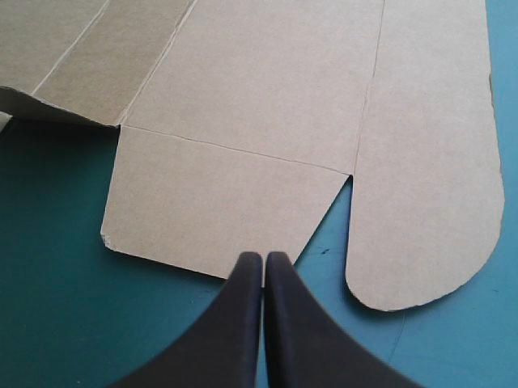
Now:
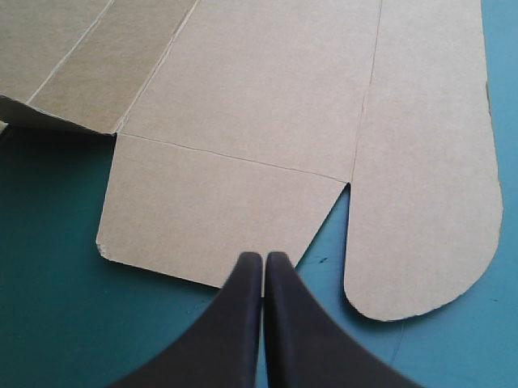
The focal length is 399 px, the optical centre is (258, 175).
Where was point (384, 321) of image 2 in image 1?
[385, 311]
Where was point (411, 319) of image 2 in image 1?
[412, 309]
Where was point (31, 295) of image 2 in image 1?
[37, 284]
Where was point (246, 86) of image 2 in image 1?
[249, 79]
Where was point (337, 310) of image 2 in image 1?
[338, 301]
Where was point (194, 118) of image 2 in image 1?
[197, 110]
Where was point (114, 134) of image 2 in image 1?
[118, 126]
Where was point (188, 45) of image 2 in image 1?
[191, 37]
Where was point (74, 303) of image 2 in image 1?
[79, 292]
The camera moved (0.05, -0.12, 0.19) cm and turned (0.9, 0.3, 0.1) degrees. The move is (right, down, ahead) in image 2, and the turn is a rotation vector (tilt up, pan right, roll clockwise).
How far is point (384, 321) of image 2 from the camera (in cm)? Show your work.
Same point in image 1: (385, 311)
Lens distortion: small
Without the rotation = (385, 311) rotated by (-0.9, -0.3, -0.1) degrees = (384, 318)
Shift in y = 318 - 321 = -3 px, too small to triangulate
Depth: about 22.6 cm
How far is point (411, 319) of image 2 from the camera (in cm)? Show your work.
Same point in image 1: (412, 309)
Lens distortion: small
Without the rotation = (412, 309) rotated by (-0.9, -0.3, -0.1) degrees = (411, 315)
Shift in y = 315 - 319 = -4 px, too small to triangulate
Depth: about 22.9 cm
